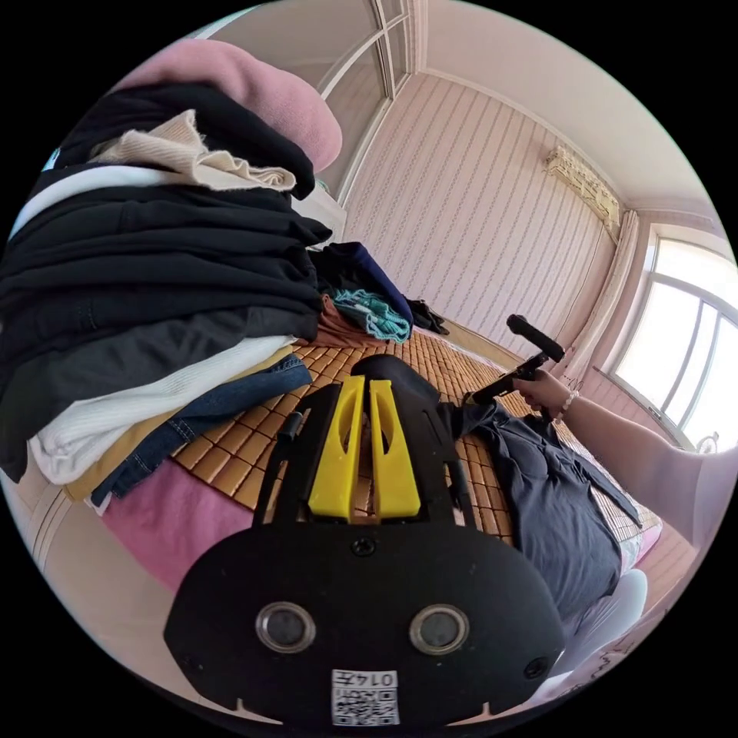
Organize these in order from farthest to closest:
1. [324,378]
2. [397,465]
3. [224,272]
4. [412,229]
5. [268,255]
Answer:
[412,229]
[324,378]
[268,255]
[224,272]
[397,465]

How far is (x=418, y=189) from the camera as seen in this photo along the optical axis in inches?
54.17

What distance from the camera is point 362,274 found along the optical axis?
39.7 centimetres

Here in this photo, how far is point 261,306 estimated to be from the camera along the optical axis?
169 mm

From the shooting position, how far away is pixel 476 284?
1.702 m

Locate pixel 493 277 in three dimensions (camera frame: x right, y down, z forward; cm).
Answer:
(108.9, -88.9, 164.0)

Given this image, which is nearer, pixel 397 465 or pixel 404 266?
pixel 397 465

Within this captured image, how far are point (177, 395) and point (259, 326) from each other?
89mm

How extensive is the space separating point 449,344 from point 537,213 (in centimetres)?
178.9

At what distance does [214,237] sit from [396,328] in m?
0.429

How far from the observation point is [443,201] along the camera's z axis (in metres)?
1.400

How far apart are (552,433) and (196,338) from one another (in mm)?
773

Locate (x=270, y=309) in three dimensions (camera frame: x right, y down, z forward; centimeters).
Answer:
(-9.1, -6.0, 17.7)

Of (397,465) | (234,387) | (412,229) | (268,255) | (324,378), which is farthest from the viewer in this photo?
(412,229)

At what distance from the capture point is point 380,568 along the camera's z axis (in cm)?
4.1

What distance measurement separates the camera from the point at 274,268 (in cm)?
16.0

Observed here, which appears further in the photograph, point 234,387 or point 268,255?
point 234,387

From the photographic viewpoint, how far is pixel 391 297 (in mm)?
463

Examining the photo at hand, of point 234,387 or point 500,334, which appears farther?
point 500,334

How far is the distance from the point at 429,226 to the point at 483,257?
54.2 cm

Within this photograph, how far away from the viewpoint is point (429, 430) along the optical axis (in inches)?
3.43

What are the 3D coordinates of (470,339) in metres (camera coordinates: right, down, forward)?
(0.665, -0.254, 1.370)

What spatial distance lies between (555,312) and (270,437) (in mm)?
2505
